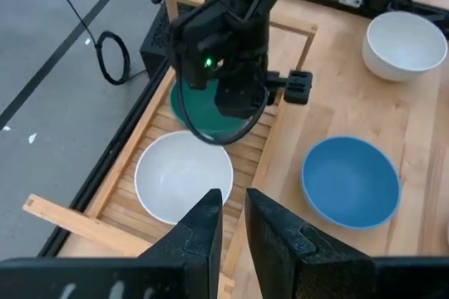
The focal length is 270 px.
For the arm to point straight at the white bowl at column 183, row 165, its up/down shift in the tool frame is 0.125 meters down.
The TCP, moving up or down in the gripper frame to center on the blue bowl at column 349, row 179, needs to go 0.151 meters down.
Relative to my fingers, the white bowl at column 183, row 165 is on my left.
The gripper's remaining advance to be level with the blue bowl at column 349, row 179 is 0.329 meters.
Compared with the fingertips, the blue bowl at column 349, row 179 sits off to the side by 0.229 meters to the right.
